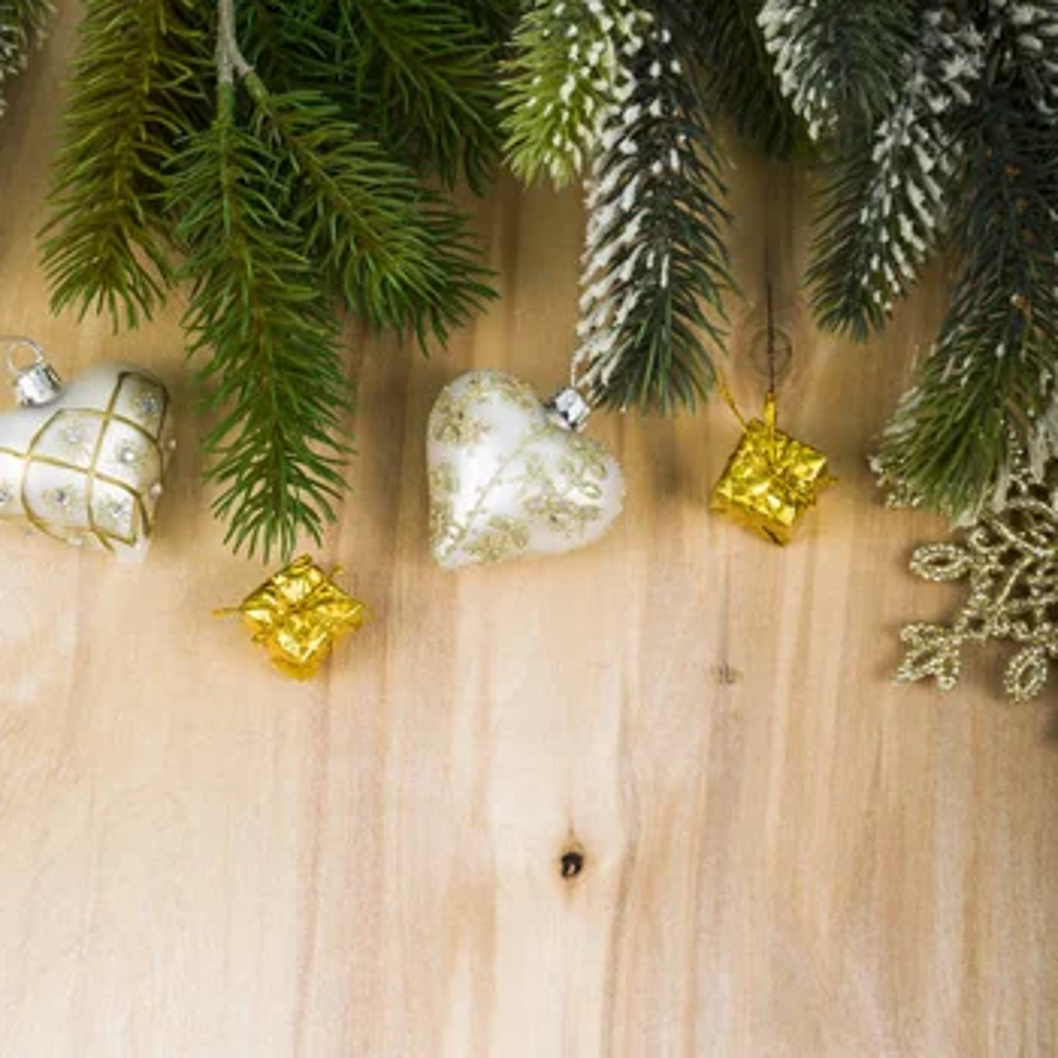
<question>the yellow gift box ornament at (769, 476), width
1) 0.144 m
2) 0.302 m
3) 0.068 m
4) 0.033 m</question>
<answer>4) 0.033 m</answer>
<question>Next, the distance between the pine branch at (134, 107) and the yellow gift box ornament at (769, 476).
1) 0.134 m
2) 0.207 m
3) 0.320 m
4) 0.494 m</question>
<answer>2) 0.207 m</answer>
